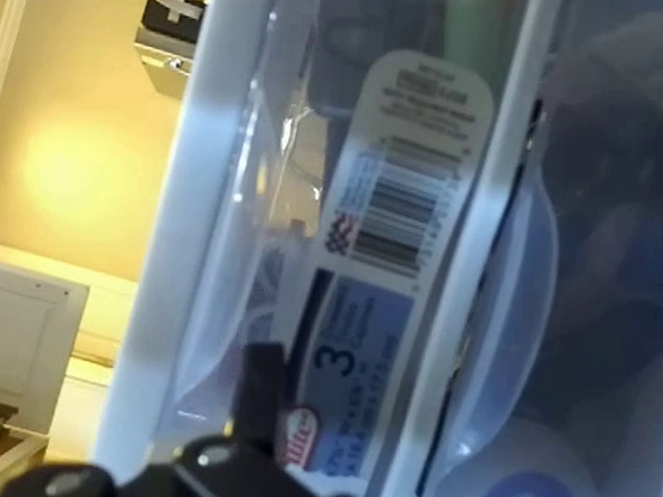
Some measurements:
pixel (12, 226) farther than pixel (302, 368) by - 364.8 centimeters
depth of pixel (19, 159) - 382.6 centimeters
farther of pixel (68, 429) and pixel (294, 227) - pixel (68, 429)
